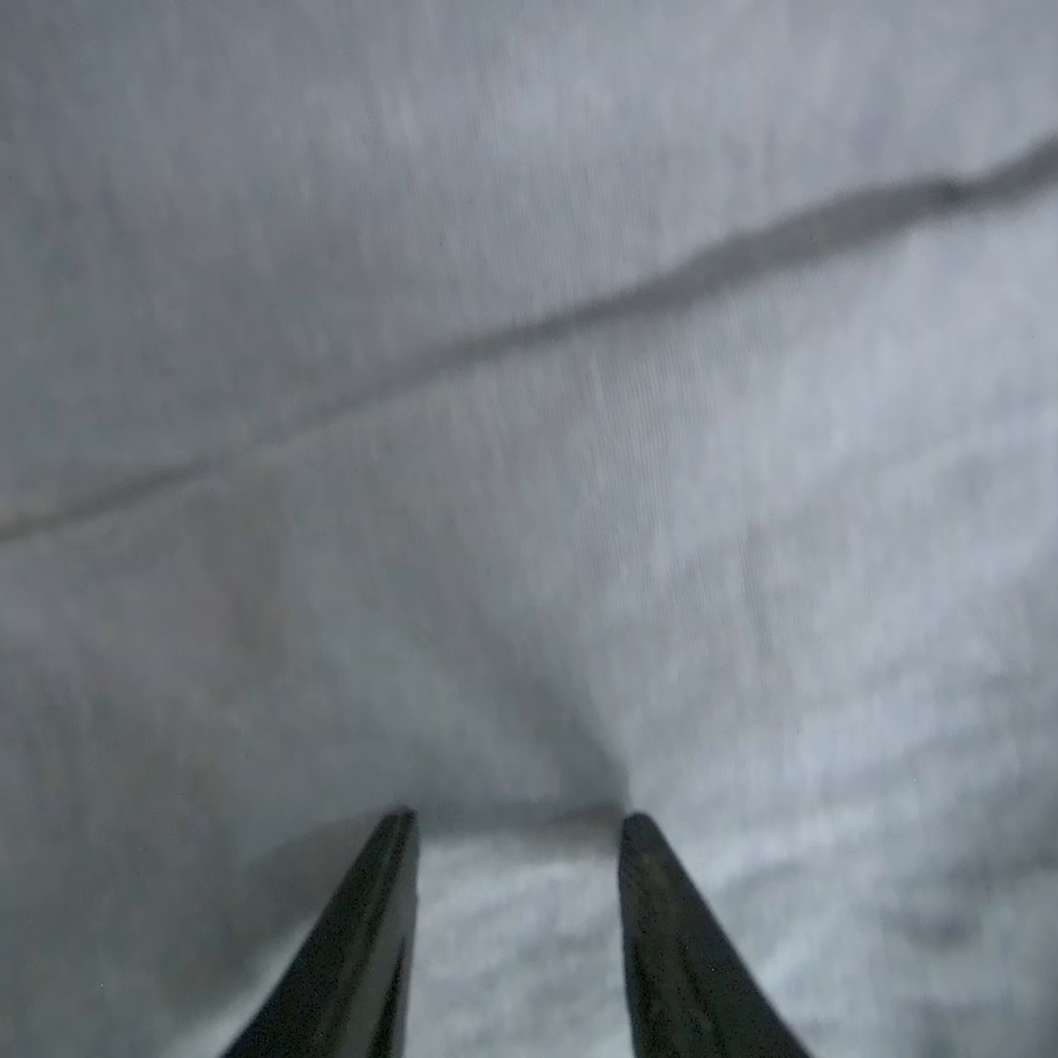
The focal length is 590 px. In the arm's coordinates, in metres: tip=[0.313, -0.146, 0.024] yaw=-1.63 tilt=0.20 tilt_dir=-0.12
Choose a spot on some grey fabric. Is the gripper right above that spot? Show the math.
Grey fabric: pixel (716, 413)
Spot straight below the gripper: (509, 827)
Offset right in the picture ≈ 0.028 m
Offset up in the picture ≈ 0.065 m
Picture right, in the arm's axes = (cos(yaw), sin(yaw)) = (cos(-1.63), sin(-1.63)) = (-0.059, -0.998)
Picture up, in the arm's axes = (-sin(yaw), cos(yaw)) = (0.998, -0.059)
Move = offset right × picture right + offset up × picture up = 0.028 × (-0.059, -0.998) + 0.065 × (0.998, -0.059) = (0.063, -0.032) m
Goal = tip + move = (0.313, -0.146) + (0.063, -0.032) = (0.376, -0.178) m
Distance to move = √(0.063² + (-0.032)²) = 0.071 m
Lined up (within 0.02 m)? 0.071 ≥ 0.02, so no
